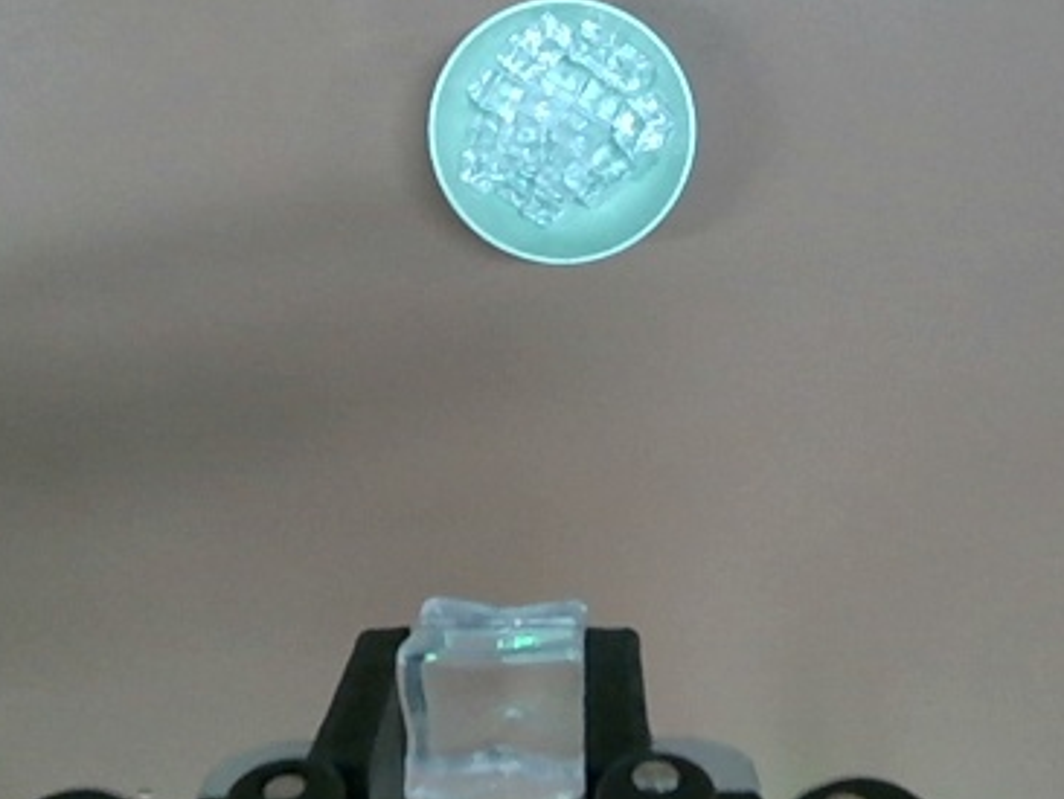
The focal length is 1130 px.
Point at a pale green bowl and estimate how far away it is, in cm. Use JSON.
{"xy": [606, 230], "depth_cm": 58.7}
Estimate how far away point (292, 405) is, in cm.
65.8
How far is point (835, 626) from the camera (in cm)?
68.6
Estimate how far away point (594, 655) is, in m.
0.15
